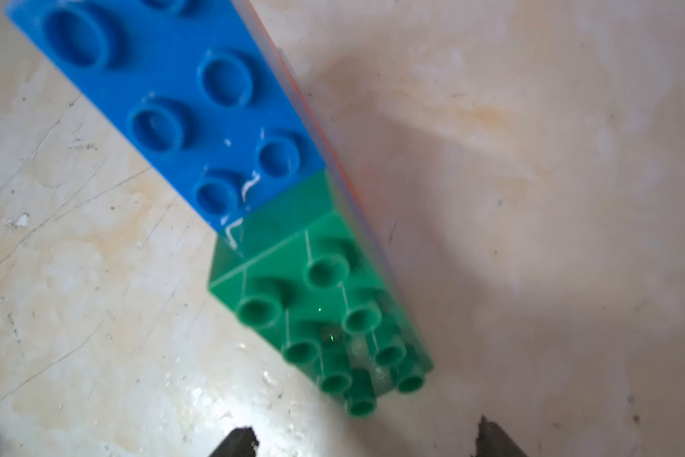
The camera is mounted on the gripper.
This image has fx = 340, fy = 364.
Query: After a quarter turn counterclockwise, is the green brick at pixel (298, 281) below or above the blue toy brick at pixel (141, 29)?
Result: Above
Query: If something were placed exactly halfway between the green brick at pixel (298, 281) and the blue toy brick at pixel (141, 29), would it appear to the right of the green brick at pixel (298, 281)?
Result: No
